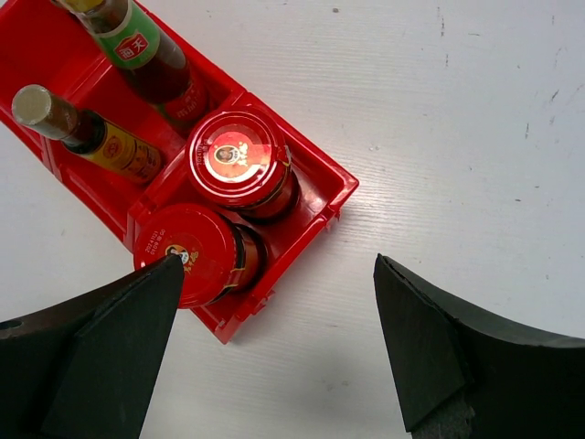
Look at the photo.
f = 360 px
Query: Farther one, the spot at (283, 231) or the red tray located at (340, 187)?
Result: The spot at (283, 231).
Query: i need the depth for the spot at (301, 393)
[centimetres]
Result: ~34 cm.
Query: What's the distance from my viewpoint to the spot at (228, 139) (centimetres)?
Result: ~23 cm.
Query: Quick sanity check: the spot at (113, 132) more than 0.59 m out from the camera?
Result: No.
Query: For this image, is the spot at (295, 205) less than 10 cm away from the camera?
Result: No.
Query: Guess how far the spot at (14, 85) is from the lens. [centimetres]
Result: ~38 cm.
